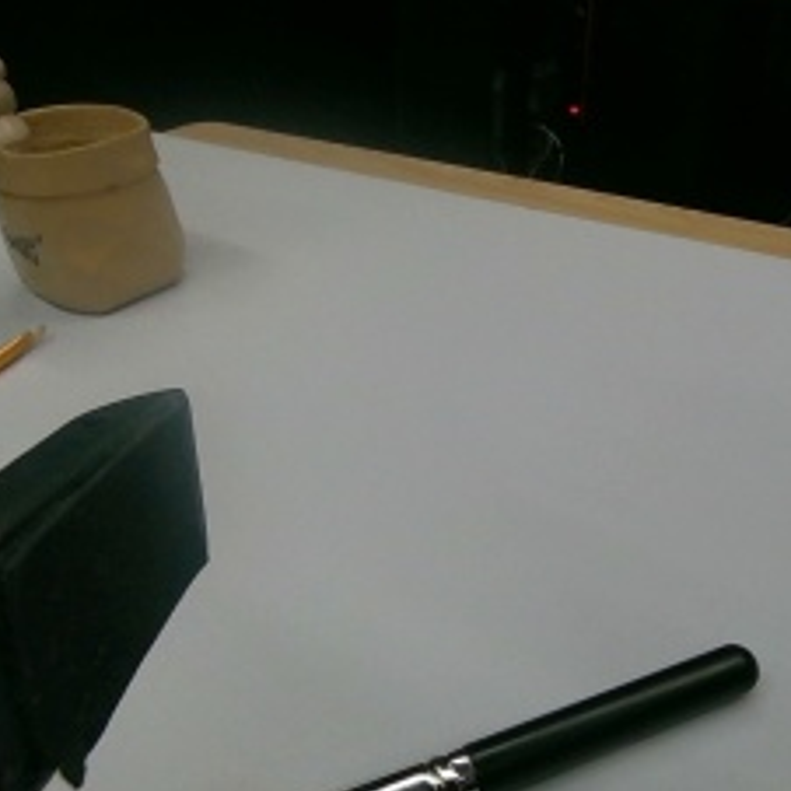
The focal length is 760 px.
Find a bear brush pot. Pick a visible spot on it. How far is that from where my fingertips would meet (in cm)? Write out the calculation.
Where the fingertips would meet: at (562, 443), depth ≈ 11.2 cm
Bear brush pot: at (85, 204), depth ≈ 32.2 cm
Forward = object depth − fingertip depth = 32.2 − 11.2 = 21.0 cm
Right of the fingertips ≈ -18.6 cm
Down from the fingertips ≈ -8.6 cm
Distance = √(forward² + right² + down²) = √(21.0² + (-18.6)² + (-8.6)²) = 29.3 cm
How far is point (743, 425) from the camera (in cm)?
27.6
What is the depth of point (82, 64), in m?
1.058
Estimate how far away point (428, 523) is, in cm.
23.5
